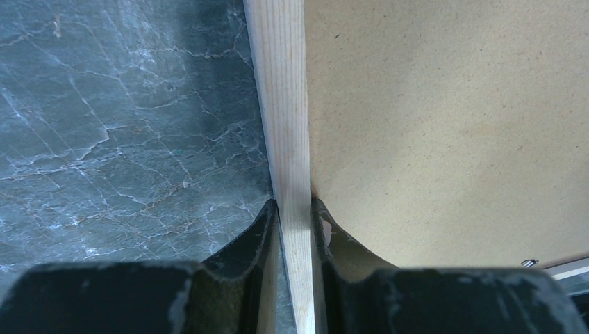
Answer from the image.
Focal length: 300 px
[request] In this picture, how far from the camera is point column 342, row 104?
[reply] 122 mm.
[request] In this picture, how far from the camera is point column 290, row 226?
[reply] 155 mm.
[request] In this picture, how far from the camera is point column 458, row 14?
[reply] 108 mm.
[request] In this picture, how far from the camera is point column 566, row 177?
[reply] 189 mm.
[request] In this picture, how far from the camera is point column 352, row 78?
[reply] 115 mm.
